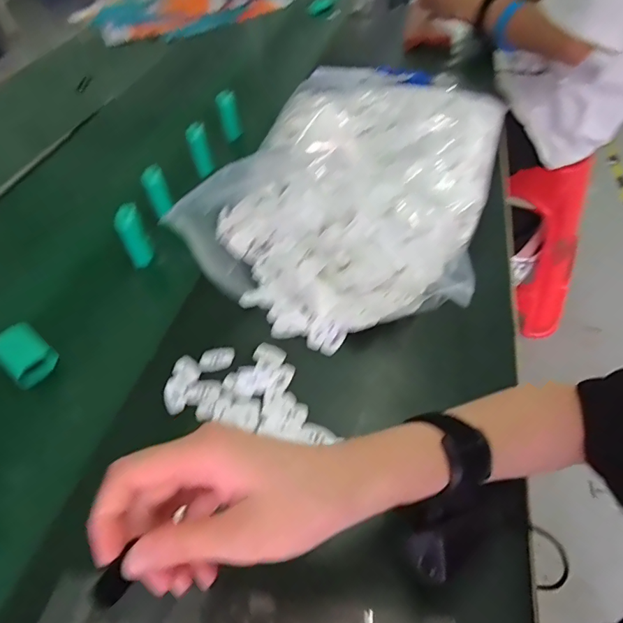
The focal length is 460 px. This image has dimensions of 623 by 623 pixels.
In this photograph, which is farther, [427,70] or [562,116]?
[427,70]

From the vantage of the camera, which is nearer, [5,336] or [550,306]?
[5,336]

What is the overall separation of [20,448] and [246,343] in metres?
0.24

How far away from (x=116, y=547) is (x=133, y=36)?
1.32 metres

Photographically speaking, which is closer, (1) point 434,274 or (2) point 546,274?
(1) point 434,274

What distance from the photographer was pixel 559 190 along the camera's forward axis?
3.437ft

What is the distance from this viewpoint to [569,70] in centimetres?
87.8

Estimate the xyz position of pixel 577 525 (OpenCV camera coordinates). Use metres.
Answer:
(0.260, 0.209, 0.453)

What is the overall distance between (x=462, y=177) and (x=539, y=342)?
3.360ft

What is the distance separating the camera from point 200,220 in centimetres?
49.6

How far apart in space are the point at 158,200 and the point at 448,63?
76.1cm

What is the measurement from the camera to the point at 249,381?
42.2cm

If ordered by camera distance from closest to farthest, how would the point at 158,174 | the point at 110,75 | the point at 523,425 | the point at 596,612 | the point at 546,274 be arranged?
the point at 523,425, the point at 596,612, the point at 158,174, the point at 110,75, the point at 546,274

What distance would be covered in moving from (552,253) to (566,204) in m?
0.14

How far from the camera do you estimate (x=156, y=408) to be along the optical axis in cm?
41.6

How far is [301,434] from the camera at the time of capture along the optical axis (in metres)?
0.39

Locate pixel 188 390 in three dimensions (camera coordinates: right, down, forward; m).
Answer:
(-0.113, 0.072, 0.424)

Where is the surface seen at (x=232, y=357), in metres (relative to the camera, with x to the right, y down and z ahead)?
(-0.076, 0.045, 0.446)

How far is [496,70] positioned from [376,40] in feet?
1.20

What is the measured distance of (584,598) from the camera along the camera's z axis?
0.44m

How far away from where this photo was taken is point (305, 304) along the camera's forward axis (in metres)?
0.47

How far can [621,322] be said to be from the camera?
1.30 m

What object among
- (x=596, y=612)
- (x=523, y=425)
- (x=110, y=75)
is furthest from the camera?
(x=110, y=75)
